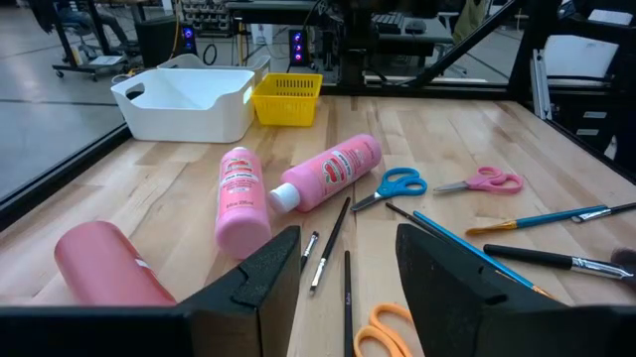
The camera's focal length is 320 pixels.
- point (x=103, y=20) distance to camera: 401 centimeters.
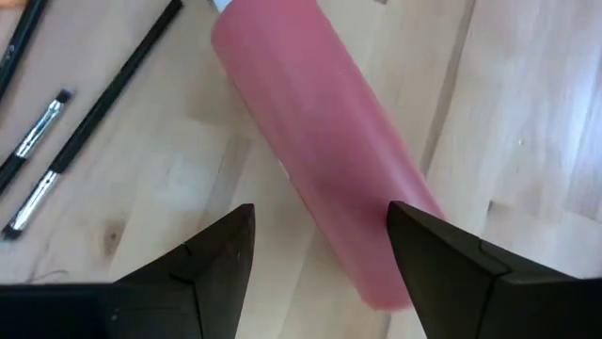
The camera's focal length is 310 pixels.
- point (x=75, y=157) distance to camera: 15 centimeters.
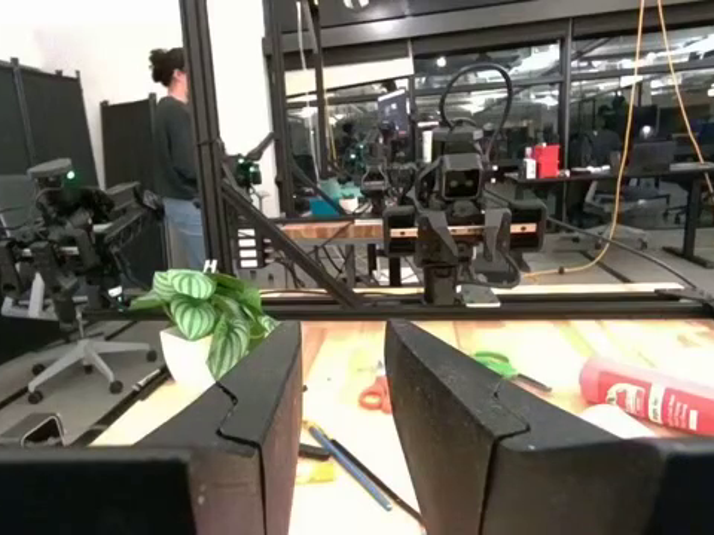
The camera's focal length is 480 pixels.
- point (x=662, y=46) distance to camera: 439 centimeters.
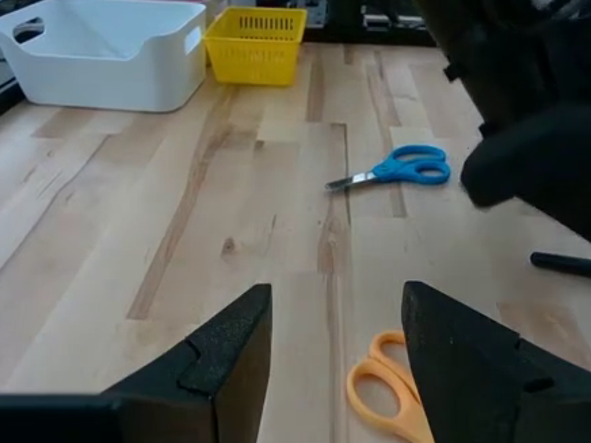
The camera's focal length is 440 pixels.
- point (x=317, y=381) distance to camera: 23 centimeters.
